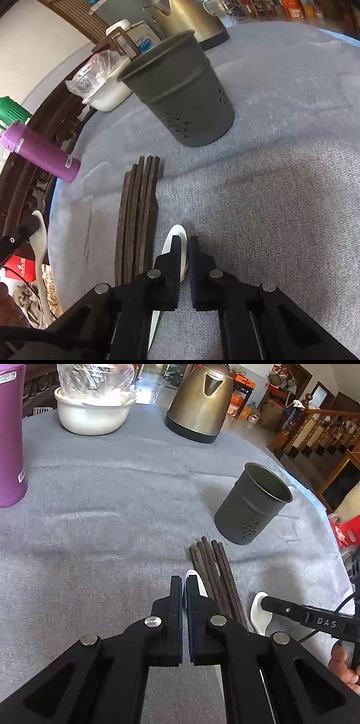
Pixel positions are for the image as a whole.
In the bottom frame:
1. Teleop here, how wide is the dark grey perforated utensil holder at 250,507 so I can set the jaws? Report lengths in inches.
2.8
2. Please compare the dark grey perforated utensil holder at 250,507 and the brass kettle at 200,401 and say which is nearer to the camera.
dark grey perforated utensil holder
